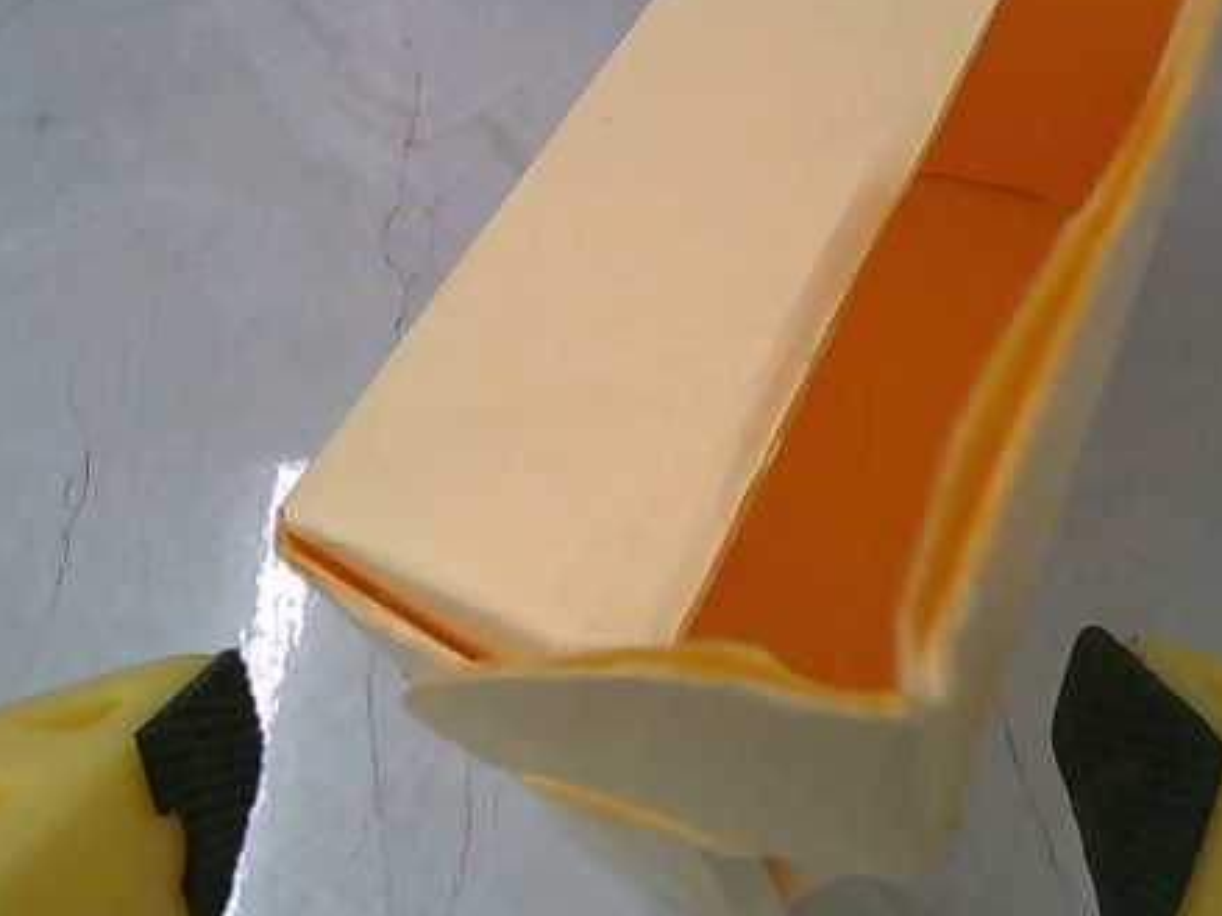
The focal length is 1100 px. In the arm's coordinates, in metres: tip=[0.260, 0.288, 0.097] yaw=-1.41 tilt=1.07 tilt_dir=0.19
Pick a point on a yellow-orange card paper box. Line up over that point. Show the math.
Yellow-orange card paper box: at (691, 496)
Spot straight below the gripper: (661, 711)
Gap right in the picture ≈ 0.004 m
Gap up in the picture ≈ 0.011 m
Picture right, in the arm's axes = (cos(yaw), sin(yaw)) = (cos(-1.41), sin(-1.41)) = (0.160, -0.987)
Picture up, in the arm's axes = (-sin(yaw), cos(yaw)) = (0.987, 0.160)
Move = gap right * picture right + gap up * picture up = 0.004 * (0.160, -0.987) + 0.011 * (0.987, 0.160) = (0.011, -0.002) m
Target = tip + move = (0.260, 0.288) + (0.011, -0.002) = (0.271, 0.286) m
Length of the move = sqrt(0.011^2 + (-0.002)^2) = 0.011 m
Lined up before the move (within 0.02 m)? 0.011 < 0.02, so yes
